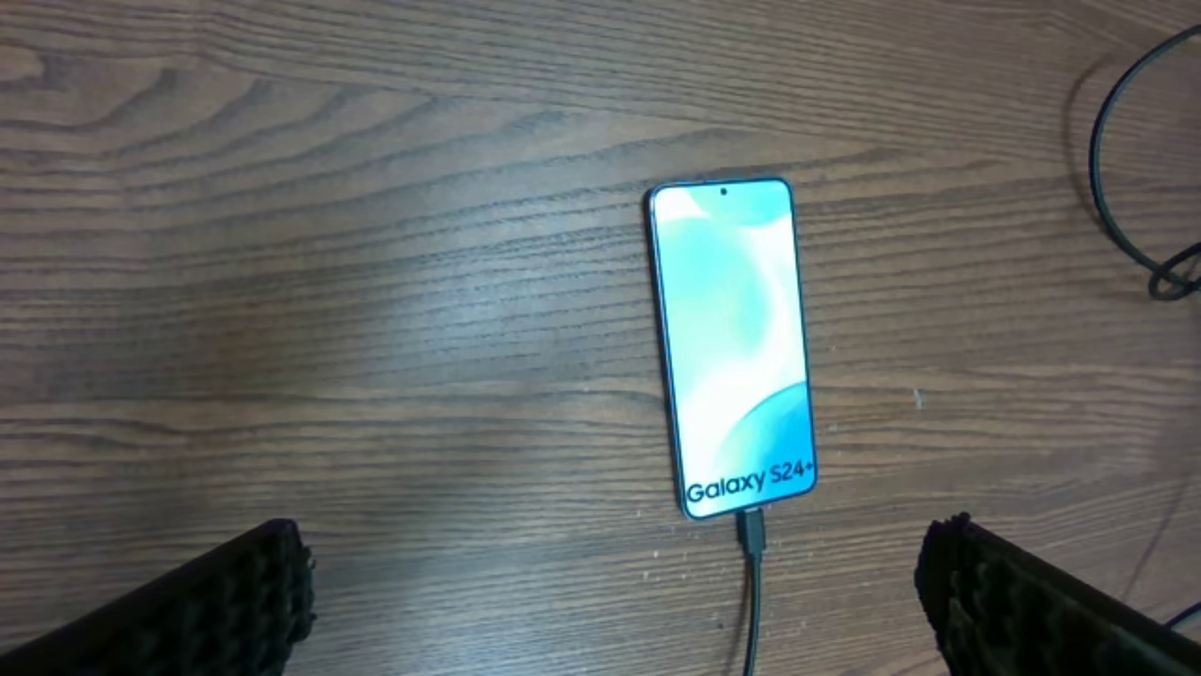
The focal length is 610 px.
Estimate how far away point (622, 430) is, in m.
0.282
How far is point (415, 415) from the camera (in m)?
0.254
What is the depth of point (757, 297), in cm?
28.9
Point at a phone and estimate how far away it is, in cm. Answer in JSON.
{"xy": [723, 231], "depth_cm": 28.2}
